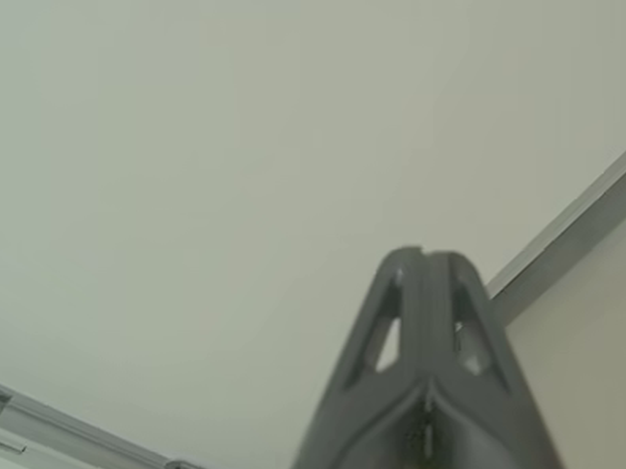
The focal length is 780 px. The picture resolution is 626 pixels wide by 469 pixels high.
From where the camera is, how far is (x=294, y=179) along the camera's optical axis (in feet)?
2.873

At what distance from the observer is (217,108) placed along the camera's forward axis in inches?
32.74

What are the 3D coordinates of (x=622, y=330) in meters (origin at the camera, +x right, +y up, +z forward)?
(0.329, -0.104, 0.802)

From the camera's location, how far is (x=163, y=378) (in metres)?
1.064

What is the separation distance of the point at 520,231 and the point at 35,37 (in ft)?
1.846

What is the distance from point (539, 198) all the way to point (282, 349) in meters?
0.386

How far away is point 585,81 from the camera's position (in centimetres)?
78.2

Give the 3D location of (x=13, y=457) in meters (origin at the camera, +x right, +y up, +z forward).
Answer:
(-0.361, -0.270, 0.993)

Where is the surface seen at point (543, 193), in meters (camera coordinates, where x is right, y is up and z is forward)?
(0.262, 0.047, 0.862)

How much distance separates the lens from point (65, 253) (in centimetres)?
95.3

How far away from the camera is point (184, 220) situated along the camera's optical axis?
36.06 inches

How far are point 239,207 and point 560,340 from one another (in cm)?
40.2

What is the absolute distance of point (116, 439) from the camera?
1131 millimetres

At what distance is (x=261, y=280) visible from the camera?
959 mm

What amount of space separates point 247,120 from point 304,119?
6.1 centimetres

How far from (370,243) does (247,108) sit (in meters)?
0.216

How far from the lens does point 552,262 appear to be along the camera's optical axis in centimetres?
95.9
